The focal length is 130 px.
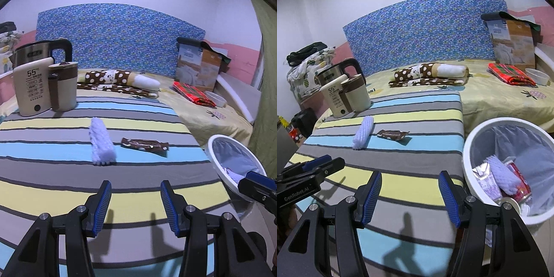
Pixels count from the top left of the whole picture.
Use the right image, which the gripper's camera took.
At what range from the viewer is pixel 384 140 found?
0.968 feet

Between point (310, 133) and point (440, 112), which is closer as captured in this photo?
point (440, 112)

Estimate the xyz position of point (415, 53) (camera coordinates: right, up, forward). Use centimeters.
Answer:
(0.9, 93.5, 122.0)

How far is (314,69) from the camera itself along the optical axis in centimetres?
80.0

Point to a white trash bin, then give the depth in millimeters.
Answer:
(467, 162), 196 millimeters

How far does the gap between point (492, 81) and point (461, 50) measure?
753 millimetres

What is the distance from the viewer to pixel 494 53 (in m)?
0.966

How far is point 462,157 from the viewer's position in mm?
212

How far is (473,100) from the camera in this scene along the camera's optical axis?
1.682 feet

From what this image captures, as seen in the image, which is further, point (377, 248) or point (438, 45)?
point (438, 45)

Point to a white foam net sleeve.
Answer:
(362, 132)

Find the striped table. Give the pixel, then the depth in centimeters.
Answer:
(416, 149), 25.2 centimeters

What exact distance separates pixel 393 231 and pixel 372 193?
0.335ft

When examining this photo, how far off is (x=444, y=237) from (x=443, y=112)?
286 millimetres

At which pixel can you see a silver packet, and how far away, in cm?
[484, 176], 18.9 cm

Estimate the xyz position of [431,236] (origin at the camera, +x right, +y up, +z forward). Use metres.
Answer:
(0.022, -0.121, 0.128)

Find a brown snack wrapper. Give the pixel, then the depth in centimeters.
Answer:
[393, 134], 28.7 centimeters

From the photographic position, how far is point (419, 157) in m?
0.235

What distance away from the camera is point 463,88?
24.13 inches

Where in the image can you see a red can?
(520, 185)

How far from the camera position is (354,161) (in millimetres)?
263

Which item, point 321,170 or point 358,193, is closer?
point 358,193

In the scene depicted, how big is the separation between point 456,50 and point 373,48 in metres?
0.930
